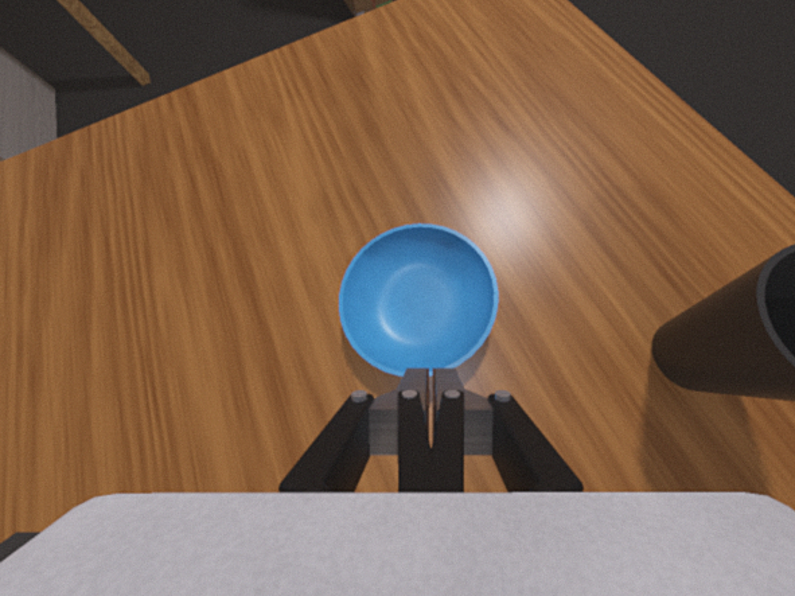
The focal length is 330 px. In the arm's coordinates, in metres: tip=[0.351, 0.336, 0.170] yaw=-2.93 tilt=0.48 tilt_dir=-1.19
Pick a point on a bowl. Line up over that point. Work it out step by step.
Bowl: at (419, 299)
Where the gripper would land: (445, 394)
Error right in the image ~ -0.019 m
Error up in the image ~ 0.072 m
Image right, in the arm's axes = (cos(yaw), sin(yaw)) = (cos(-2.93), sin(-2.93)) = (-0.978, -0.210)
Image up, in the arm's axes = (-sin(yaw), cos(yaw)) = (0.210, -0.978)
Move = error right * image right + error up * image up = -0.019 * (-0.978, -0.210) + 0.072 * (0.210, -0.978) = (0.034, -0.066) m
Target = tip + move = (0.351, 0.336) + (0.034, -0.066) = (0.385, 0.270) m
Length of the move = sqrt(0.034**2 + (-0.066)**2) = 0.074 m
Lined up already (within 0.02 m)? 0.074 >= 0.02, so no
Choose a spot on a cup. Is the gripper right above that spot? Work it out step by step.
Cup: at (747, 341)
Where the gripper would land: (445, 394)
Error right in the image ~ 0.141 m
Error up in the image ~ 0.020 m
Image right, in the arm's axes = (cos(yaw), sin(yaw)) = (cos(-2.93), sin(-2.93)) = (-0.978, -0.210)
Image up, in the arm's axes = (-sin(yaw), cos(yaw)) = (0.210, -0.978)
Move = error right * image right + error up * image up = 0.141 * (-0.978, -0.210) + 0.020 * (0.210, -0.978) = (-0.134, -0.049) m
Target = tip + move = (0.351, 0.336) + (-0.134, -0.049) = (0.217, 0.287) m
Length of the move = sqrt((-0.134)**2 + (-0.049)**2) = 0.143 m
Lined up (within 0.02 m)? 0.143 >= 0.02, so no
